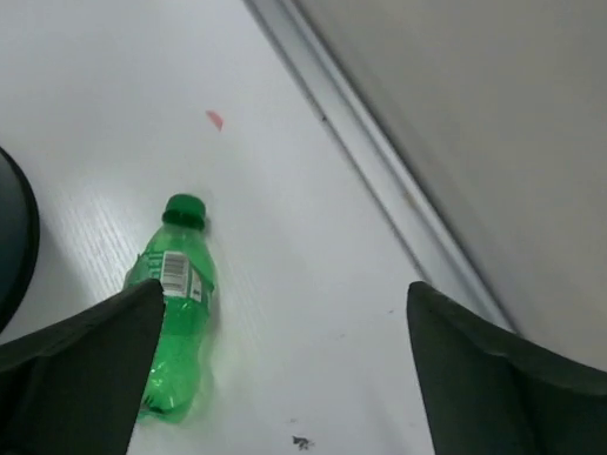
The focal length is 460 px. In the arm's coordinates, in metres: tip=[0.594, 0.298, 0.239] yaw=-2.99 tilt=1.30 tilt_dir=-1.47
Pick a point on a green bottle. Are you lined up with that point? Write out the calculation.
Green bottle: at (177, 259)
Where the gripper would land if lowered straight down: (245, 371)
Error right in the image: about -0.051 m
Error up in the image: about 0.063 m
Image right, in the arm's axes = (cos(yaw), sin(yaw)) = (cos(-2.99), sin(-2.99)) = (-0.989, -0.151)
Image up, in the arm's axes = (-sin(yaw), cos(yaw)) = (0.151, -0.989)
Move = error right * image right + error up * image up = -0.051 * (-0.989, -0.151) + 0.063 * (0.151, -0.989) = (0.060, -0.055) m
Target = tip + move = (0.594, 0.298) + (0.060, -0.055) = (0.654, 0.243) m
Distance to move = sqrt(0.060^2 + (-0.055)^2) = 0.081 m
Lined up (within 0.02 m)? 0.081 >= 0.02, so no
